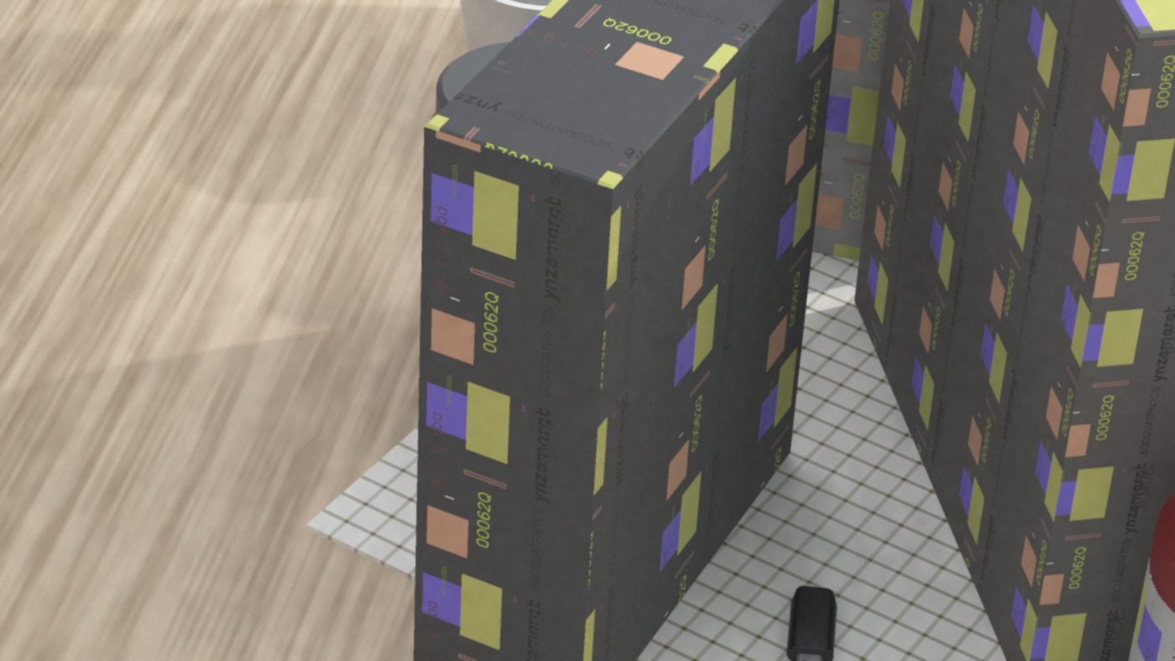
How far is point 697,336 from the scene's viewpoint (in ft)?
3.353

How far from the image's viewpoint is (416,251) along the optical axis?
124.6 centimetres

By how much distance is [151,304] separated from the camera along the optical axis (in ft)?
3.980

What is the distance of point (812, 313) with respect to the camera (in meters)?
1.224

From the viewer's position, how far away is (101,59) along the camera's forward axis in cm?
134.0

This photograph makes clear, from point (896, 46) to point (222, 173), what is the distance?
283 mm

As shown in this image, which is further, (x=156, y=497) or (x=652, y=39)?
(x=156, y=497)

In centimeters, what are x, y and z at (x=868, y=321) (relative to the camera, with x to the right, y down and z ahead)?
(10.2, -0.3, 121.2)

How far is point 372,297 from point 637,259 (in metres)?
0.288

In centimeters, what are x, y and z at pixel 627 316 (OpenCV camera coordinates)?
(1.1, -0.4, 95.8)

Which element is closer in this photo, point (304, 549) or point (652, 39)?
point (652, 39)

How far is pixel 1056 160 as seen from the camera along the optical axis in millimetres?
989

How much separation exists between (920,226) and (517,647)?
0.712 ft

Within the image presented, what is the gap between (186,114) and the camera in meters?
1.311

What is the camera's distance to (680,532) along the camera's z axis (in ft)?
3.511

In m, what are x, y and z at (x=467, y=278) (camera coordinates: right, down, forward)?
(-0.034, -0.015, 0.957)

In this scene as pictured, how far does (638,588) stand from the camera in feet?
3.441

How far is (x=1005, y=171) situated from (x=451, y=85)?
7.89 inches

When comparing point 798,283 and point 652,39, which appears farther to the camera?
point 798,283

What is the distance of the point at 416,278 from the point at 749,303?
207 mm

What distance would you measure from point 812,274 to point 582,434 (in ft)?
0.955
